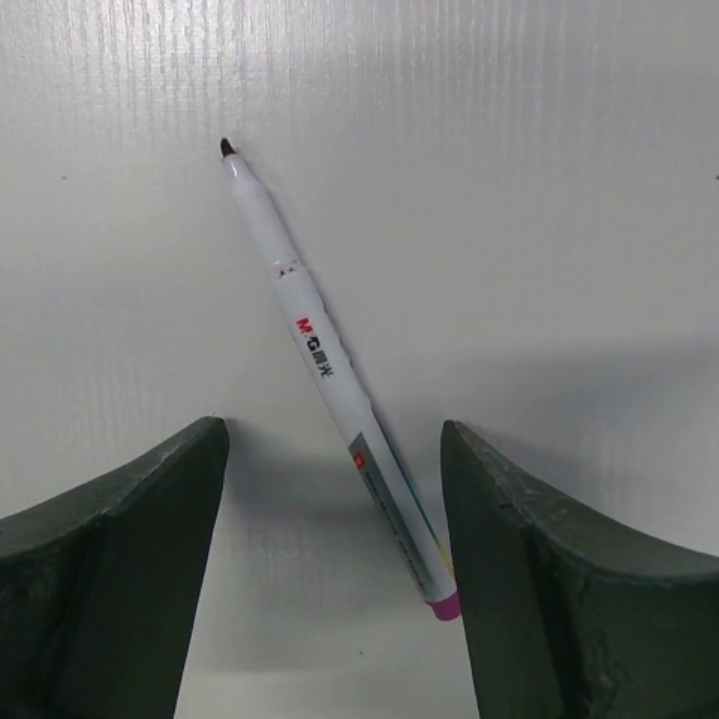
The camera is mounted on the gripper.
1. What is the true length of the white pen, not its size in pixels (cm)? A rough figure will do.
Probably 13 centimetres.
